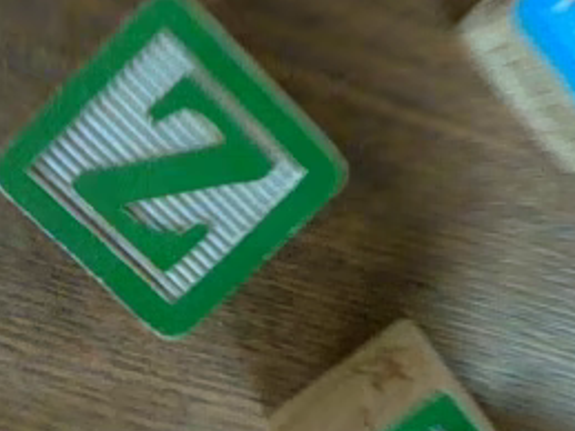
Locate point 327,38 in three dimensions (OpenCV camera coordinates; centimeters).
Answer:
(0.6, -2.7, 11.2)

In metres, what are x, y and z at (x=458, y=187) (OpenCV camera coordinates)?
(0.028, -0.004, 0.115)

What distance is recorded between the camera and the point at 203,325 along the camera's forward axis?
0.119 meters

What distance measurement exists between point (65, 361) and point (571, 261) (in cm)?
8.5

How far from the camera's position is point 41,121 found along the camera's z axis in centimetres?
8.5

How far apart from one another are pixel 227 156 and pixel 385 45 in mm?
40

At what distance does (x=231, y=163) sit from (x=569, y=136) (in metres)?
0.047

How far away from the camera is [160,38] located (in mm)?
83

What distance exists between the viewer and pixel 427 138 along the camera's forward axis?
114 mm

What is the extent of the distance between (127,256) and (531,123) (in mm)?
65

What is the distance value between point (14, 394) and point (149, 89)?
0.064 metres

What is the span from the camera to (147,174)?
0.280 ft

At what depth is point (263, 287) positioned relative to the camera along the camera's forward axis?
4.66 inches

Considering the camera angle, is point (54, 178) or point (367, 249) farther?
point (367, 249)

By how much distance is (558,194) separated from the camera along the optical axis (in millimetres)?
115

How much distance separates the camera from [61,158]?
85mm

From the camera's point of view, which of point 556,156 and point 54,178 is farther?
point 556,156

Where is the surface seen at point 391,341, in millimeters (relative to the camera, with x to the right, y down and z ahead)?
(17, 20, 114)

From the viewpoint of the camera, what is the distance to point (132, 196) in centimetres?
8.6

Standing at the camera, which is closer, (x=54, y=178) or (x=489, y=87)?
(x=54, y=178)

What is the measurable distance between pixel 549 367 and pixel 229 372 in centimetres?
5.5
